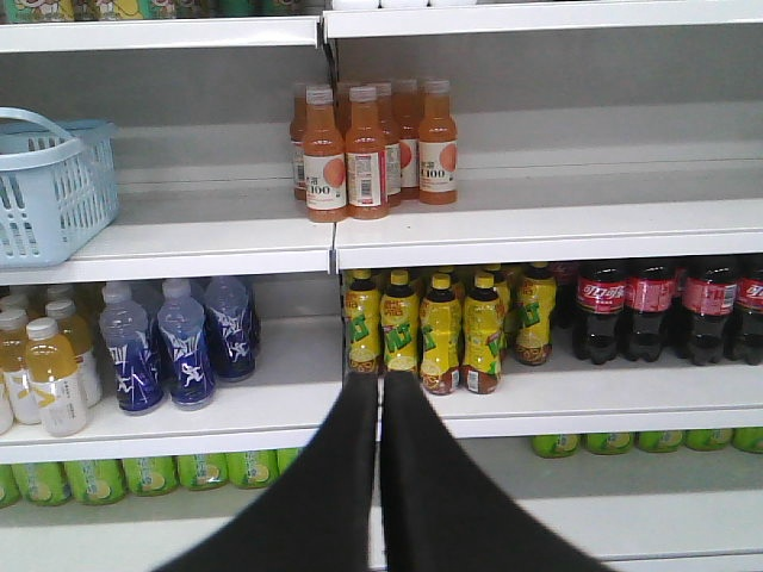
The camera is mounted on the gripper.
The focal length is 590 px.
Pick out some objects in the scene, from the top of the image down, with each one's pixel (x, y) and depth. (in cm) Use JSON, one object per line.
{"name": "orange juice bottle", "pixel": [297, 125], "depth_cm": 98.9}
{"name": "orange juice bottle", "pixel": [438, 130], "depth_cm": 95.3}
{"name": "orange juice bottle", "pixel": [391, 131], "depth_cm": 93.5}
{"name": "orange juice bottle", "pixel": [365, 138], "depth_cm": 88.7}
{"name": "orange juice bottle", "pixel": [323, 145], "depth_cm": 88.0}
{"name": "light blue plastic basket", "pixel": [59, 188], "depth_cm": 76.7}
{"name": "dark cola bottle", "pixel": [601, 285], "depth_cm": 100.7}
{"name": "blue bottle", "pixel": [227, 300], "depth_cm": 100.2}
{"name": "blue bottle", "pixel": [181, 318], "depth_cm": 93.2}
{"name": "blue bottle", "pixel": [123, 323], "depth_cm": 92.1}
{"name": "green can", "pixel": [750, 439], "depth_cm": 117.6}
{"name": "green can", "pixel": [701, 440], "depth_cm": 118.8}
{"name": "green can", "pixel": [665, 440], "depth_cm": 118.0}
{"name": "green can", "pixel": [602, 443], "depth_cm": 118.4}
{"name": "green can", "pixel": [556, 446], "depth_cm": 118.3}
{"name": "green can", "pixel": [247, 470], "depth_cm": 113.8}
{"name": "green can", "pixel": [199, 472], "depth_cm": 114.5}
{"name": "green can", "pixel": [148, 477], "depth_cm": 113.6}
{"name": "green can", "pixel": [93, 482], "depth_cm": 111.5}
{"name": "green can", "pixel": [42, 484], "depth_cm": 111.3}

